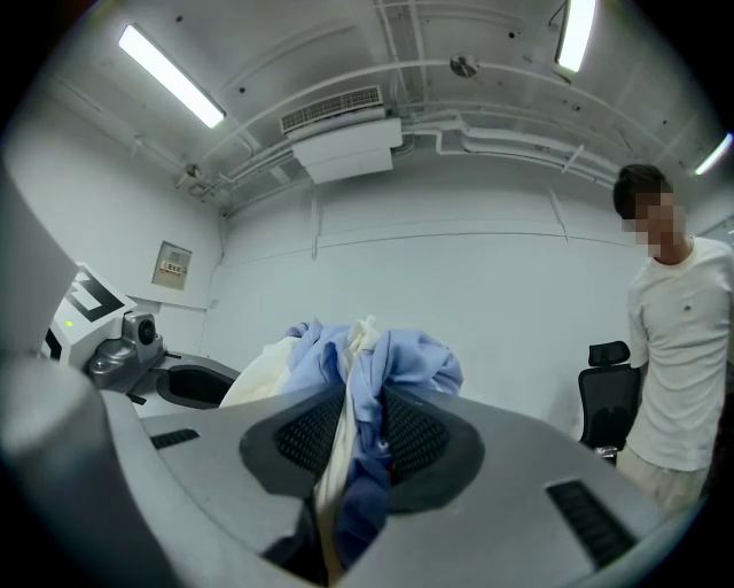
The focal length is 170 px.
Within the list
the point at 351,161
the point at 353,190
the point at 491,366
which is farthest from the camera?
the point at 353,190

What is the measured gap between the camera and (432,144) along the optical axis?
149.0cm

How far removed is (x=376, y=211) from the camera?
1.616 metres

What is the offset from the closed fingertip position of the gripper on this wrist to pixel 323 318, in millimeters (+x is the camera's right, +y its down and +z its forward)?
(-369, 133, 1433)

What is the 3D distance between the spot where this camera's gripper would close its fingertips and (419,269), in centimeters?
139.6

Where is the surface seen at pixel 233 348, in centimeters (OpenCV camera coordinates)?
(-162.5, 61.9, 178.9)

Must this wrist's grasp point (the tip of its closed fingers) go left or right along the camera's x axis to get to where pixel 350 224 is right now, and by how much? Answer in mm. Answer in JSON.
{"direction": "left", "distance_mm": 146}

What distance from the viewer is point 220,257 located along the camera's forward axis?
2.187m

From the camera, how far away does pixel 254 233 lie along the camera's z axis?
80.88 inches

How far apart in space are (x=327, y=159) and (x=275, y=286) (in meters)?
1.398

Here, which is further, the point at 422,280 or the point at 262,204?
the point at 262,204

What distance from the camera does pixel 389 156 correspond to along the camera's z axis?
1.328 m

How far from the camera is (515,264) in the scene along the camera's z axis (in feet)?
3.847

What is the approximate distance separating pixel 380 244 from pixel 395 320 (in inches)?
27.74

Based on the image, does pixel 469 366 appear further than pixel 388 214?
No

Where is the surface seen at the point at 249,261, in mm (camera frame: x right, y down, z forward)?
(-1498, -478, 1973)

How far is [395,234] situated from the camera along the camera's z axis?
1515 mm

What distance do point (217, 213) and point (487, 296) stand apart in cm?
361.2

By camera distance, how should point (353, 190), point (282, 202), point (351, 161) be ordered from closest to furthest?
point (351, 161)
point (353, 190)
point (282, 202)

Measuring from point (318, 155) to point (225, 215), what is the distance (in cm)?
197.8

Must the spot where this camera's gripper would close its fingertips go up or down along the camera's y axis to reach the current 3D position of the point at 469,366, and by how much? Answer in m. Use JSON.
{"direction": "down", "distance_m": 0.463}

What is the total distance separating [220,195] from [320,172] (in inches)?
64.98

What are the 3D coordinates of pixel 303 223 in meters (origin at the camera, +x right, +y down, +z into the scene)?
(-0.713, -0.859, 1.838)

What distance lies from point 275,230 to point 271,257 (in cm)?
37.8

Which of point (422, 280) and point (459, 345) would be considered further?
point (422, 280)

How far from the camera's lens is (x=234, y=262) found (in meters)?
2.064

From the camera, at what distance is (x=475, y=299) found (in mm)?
1224
